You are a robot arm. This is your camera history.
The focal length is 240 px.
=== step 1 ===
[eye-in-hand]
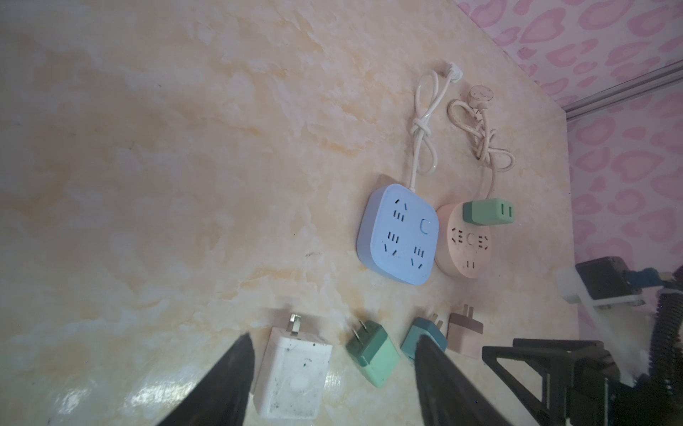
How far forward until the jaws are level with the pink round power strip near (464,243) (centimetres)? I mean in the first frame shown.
21.2 cm.
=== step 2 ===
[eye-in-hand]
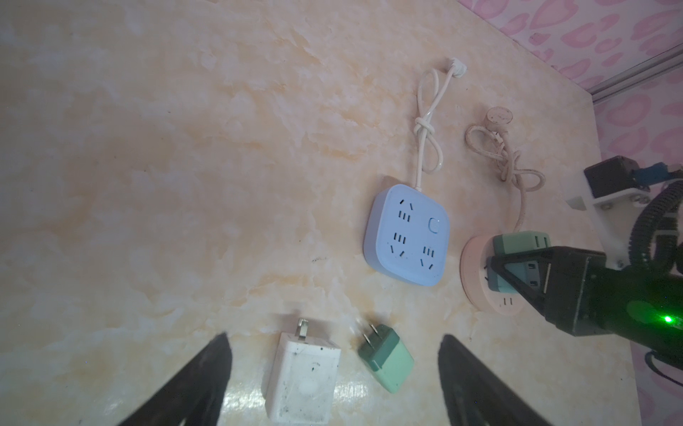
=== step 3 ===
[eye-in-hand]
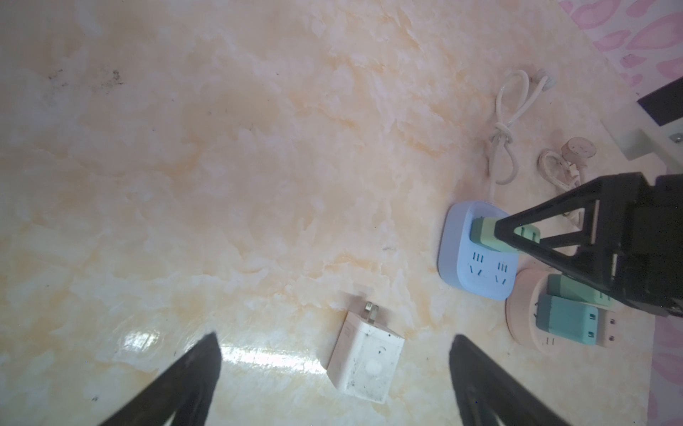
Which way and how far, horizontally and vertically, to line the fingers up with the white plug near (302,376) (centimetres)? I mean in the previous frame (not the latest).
Left: 2.3 cm and down: 11.8 cm.
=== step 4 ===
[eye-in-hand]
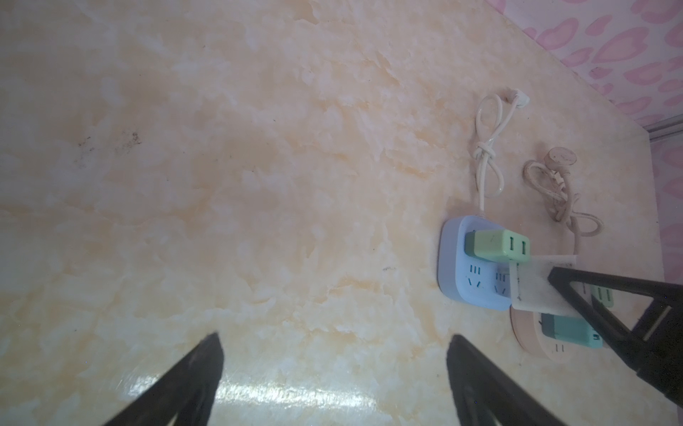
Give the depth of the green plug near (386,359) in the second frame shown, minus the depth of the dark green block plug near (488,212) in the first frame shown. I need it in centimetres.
-6.7 cm.
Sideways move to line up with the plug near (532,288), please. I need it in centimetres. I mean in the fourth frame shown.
Right: 21.0 cm.
